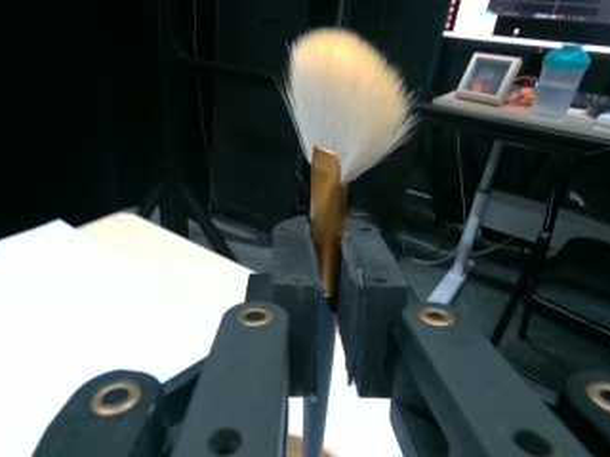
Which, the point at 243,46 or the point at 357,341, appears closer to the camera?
the point at 357,341

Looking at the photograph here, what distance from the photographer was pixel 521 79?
1240 millimetres

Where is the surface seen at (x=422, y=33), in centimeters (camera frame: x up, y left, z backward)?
(64.4, -38.5, -137.6)

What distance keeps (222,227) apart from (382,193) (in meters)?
0.760

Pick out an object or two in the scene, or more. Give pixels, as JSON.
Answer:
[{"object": "makeup brush", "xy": [332, 143]}]

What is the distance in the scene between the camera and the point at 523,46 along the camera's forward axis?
129.7 centimetres

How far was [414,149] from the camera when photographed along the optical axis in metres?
1.823

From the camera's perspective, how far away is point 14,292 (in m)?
0.416

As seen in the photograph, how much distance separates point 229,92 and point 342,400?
1.367m

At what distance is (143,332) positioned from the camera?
385 millimetres

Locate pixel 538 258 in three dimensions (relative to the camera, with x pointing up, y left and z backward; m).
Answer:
(-0.065, -0.514, -0.933)

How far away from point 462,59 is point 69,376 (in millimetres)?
1491

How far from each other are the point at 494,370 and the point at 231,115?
1.582 metres

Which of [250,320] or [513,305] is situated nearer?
[250,320]

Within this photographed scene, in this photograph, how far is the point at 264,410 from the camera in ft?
0.167

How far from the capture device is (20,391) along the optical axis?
0.317 m

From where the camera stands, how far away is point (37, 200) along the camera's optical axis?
1.250 metres

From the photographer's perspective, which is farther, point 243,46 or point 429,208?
point 429,208
